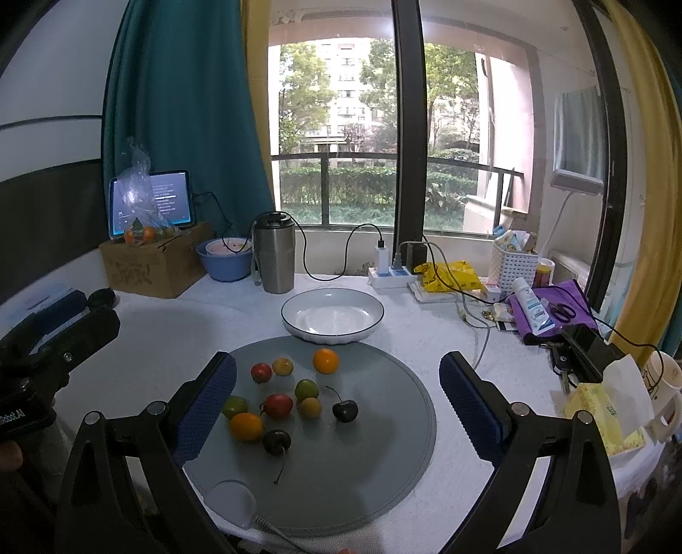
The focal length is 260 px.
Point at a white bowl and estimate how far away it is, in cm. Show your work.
Position in the image: (323, 316)
Endpoints: (281, 316), (382, 316)
Size in pixels = 382 - 281 = 101 px
True size ≈ 17.4 cm
Depth = focal length * true size / size in pixels = 260 * 17.4 / 101 = 44.8 cm
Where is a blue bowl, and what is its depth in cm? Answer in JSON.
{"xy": [223, 268], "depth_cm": 58.2}
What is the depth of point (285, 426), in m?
0.260
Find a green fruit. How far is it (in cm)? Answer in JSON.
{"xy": [306, 389], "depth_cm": 29.0}
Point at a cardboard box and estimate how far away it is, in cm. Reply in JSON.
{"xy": [164, 268], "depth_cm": 48.6}
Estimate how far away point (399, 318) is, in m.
0.477
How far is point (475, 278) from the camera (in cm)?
51.3
